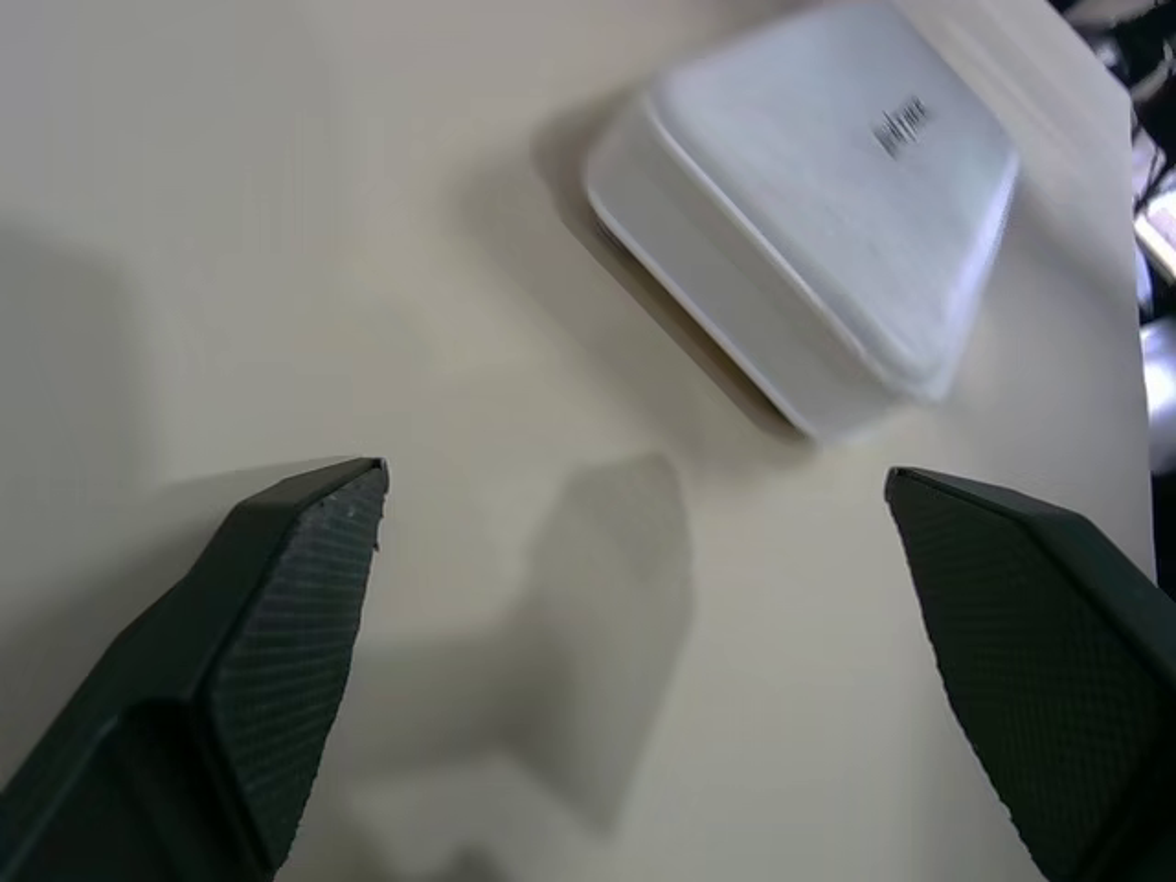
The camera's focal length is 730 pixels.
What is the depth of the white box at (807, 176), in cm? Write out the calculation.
Real size: about 7.4 cm
Edges: (697, 60), (965, 343)
Size in pixels = sqrt((965 - 697)^2 + (343 - 60)^2) = 390 px
Depth = focal length * real size / size in pixels = 730 * 7.4 / 390 = 13.9 cm
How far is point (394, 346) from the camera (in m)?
0.110
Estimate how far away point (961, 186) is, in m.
0.172
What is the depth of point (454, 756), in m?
0.091
